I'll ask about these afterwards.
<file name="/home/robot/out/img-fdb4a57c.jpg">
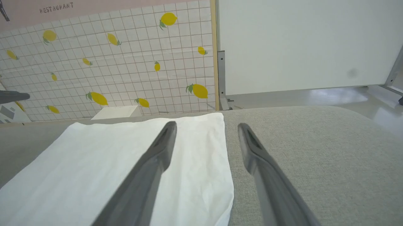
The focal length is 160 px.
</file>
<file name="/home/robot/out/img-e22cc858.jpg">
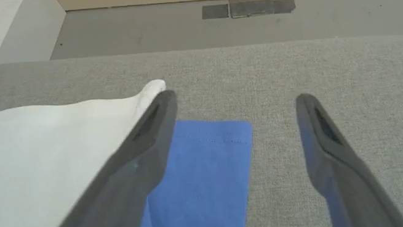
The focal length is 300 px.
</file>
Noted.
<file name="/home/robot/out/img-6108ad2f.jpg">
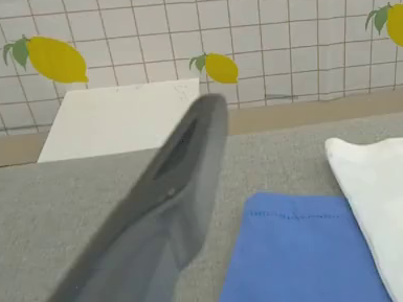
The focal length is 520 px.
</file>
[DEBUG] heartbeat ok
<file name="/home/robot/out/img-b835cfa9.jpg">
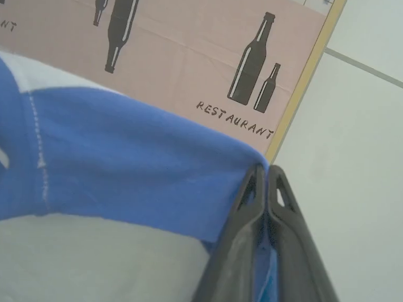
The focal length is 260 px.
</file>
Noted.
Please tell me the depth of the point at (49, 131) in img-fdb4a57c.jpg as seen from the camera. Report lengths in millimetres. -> 355 mm
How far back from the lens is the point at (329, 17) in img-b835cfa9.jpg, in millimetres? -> 449 mm
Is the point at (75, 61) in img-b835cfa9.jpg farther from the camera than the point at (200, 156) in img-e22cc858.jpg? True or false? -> true
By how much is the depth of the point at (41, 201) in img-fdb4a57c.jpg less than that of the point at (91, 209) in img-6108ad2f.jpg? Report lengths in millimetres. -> 175 mm
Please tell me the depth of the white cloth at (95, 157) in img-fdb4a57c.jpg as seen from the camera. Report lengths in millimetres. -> 255 mm
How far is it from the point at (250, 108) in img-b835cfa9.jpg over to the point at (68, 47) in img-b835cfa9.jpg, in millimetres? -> 404 mm
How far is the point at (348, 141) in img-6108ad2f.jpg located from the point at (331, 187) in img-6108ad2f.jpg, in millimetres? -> 56 mm
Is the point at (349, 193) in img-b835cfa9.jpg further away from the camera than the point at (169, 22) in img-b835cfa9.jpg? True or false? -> true
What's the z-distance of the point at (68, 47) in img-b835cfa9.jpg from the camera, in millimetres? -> 599 mm
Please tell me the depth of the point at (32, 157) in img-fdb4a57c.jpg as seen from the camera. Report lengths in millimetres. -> 275 mm
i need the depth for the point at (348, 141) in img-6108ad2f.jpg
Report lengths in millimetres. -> 380 mm
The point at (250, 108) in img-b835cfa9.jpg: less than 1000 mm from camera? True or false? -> true
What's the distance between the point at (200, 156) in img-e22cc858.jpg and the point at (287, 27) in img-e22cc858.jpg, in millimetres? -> 585 mm
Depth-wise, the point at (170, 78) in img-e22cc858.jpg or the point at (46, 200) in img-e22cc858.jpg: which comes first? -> the point at (46, 200) in img-e22cc858.jpg
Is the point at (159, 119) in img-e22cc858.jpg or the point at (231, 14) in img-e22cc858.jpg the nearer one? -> the point at (159, 119) in img-e22cc858.jpg
